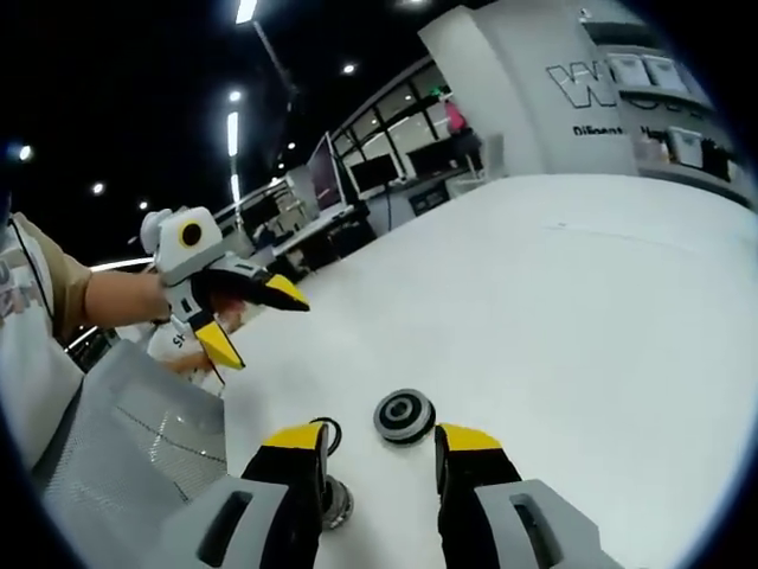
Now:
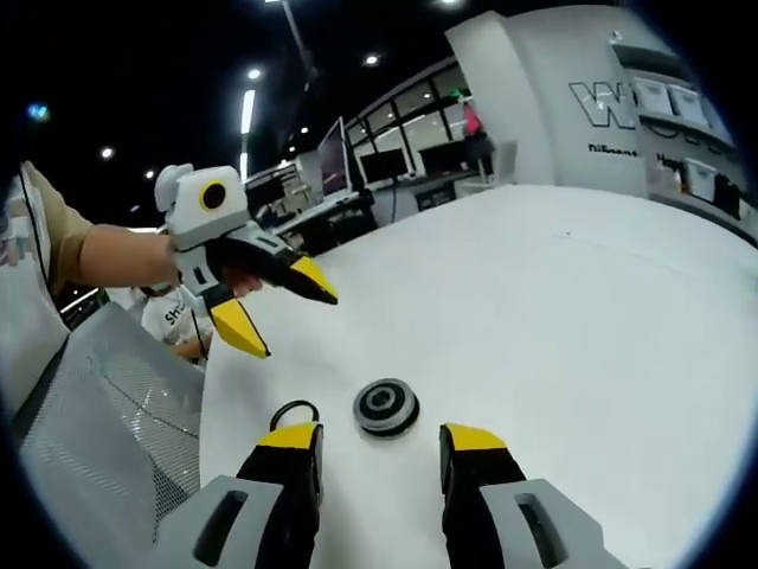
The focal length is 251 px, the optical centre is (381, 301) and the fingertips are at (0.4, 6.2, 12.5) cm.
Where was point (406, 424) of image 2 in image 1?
[424, 431]
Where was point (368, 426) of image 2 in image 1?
[389, 435]
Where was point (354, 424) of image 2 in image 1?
[376, 435]
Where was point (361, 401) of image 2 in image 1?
[381, 412]
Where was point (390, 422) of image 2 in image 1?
[409, 431]
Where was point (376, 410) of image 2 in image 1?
[394, 421]
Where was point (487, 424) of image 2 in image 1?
[482, 425]
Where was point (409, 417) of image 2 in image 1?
[426, 425]
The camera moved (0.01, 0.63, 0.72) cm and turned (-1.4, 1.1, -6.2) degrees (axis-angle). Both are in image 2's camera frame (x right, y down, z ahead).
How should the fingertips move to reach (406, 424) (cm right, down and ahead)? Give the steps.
Match in image 1: (424, 431)
Lens distortion: too large to triangulate
Depth ≈ 14.4 cm
Right of the camera ≈ 1.6 cm
Down from the camera ≈ 7.7 cm
Offset = (right, down, depth) − fingertips = (1.6, 7.7, 14.4) − (0.4, 6.2, 12.5) = (1.2, 1.5, 1.9) cm
Would closing now pinch that exact spot? no
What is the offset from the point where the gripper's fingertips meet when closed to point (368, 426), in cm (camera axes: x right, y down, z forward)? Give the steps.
Match in image 1: (389, 435)
Lens distortion: small
Without the rotation = (389, 435) rotated by (1.4, -1.1, 6.2) degrees = (370, 427)
Shift in x = 370 − 368 = 2 px, too small to triangulate
Depth ≈ 14.4 cm
Right of the camera ≈ -0.8 cm
Down from the camera ≈ 7.9 cm
Offset = (right, down, depth) − fingertips = (-0.8, 7.9, 14.4) − (0.4, 6.2, 12.5) = (-1.2, 1.7, 1.9) cm
Would closing now pinch that exact spot? no
